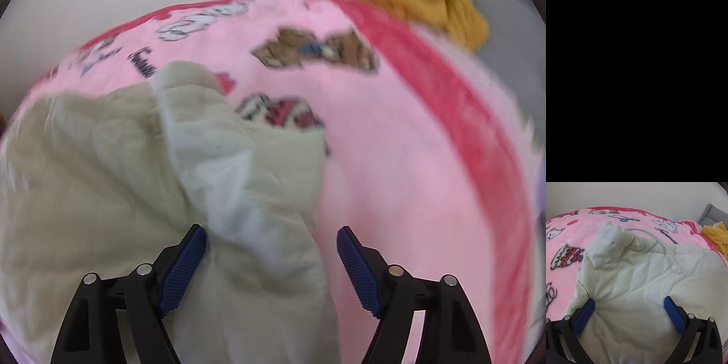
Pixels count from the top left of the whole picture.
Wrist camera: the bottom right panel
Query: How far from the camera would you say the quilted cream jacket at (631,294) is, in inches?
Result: 5.4 in, roughly.
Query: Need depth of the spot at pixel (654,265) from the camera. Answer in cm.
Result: Approximately 17.0 cm.
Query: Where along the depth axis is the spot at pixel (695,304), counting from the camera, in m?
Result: About 0.131 m.
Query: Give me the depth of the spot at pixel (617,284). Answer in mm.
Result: About 140 mm from the camera.
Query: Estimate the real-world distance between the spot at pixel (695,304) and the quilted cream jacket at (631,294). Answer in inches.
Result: 5.1 in
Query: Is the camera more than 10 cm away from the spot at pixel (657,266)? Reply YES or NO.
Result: YES
